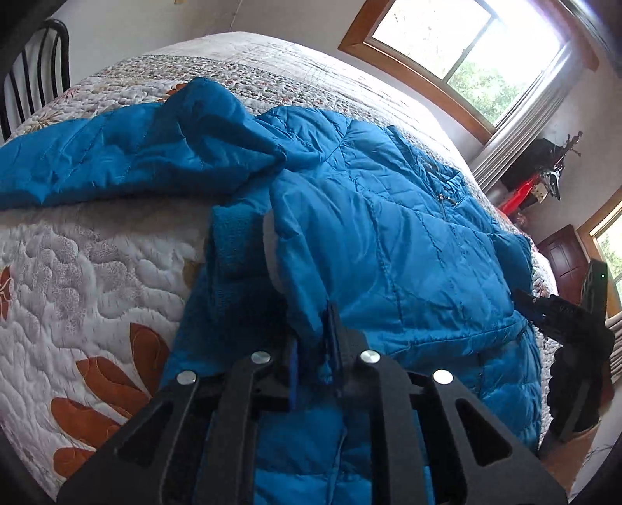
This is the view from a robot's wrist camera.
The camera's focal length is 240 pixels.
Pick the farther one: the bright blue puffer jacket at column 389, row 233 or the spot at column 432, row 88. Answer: the spot at column 432, row 88
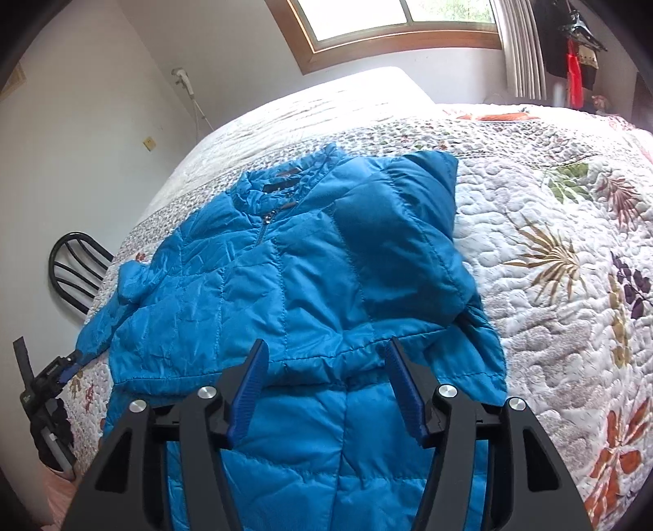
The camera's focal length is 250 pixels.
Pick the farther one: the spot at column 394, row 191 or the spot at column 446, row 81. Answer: the spot at column 446, row 81
